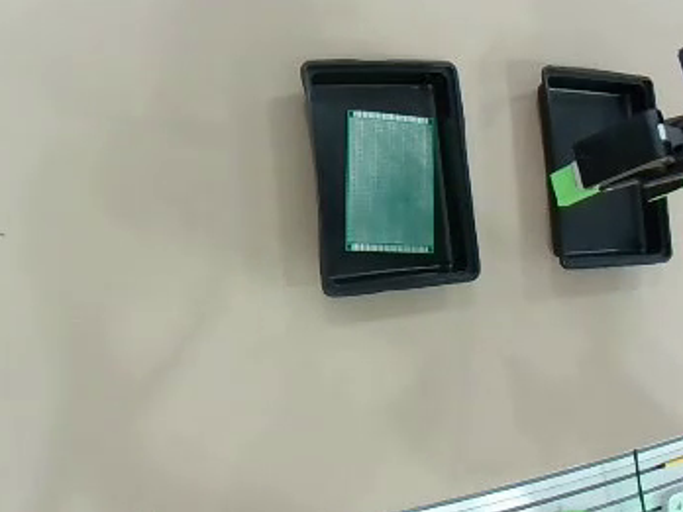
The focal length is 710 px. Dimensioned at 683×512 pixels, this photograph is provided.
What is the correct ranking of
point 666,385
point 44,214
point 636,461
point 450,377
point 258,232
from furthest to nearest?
1. point 636,461
2. point 666,385
3. point 450,377
4. point 258,232
5. point 44,214

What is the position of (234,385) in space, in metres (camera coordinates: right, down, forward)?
(-0.086, 0.103, 0.556)

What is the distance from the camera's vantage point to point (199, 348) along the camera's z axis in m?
0.549

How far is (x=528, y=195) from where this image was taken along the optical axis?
642 mm

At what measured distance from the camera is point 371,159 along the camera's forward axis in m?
0.597

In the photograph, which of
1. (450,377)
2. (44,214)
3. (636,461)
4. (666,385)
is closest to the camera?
(44,214)

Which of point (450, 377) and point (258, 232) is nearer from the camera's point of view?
point (258, 232)

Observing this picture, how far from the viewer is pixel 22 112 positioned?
0.514m

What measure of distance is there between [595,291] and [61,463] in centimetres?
51.1

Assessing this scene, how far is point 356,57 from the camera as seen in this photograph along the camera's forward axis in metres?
0.598

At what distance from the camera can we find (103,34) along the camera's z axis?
53.5 centimetres

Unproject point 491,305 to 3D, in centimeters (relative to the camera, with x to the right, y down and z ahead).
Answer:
(13.5, 4.3, 62.6)

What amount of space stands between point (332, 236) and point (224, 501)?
0.236 m

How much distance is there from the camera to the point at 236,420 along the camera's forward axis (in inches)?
21.85

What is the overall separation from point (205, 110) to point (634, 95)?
42.7 centimetres

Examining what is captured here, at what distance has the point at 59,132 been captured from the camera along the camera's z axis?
52.3cm

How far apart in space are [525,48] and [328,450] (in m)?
0.417

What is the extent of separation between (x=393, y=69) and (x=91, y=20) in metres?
0.254

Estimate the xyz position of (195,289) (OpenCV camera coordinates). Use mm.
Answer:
(-116, 25, 550)

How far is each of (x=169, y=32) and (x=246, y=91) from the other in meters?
0.081

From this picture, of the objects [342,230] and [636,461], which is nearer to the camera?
[342,230]

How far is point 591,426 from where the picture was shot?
65.4cm
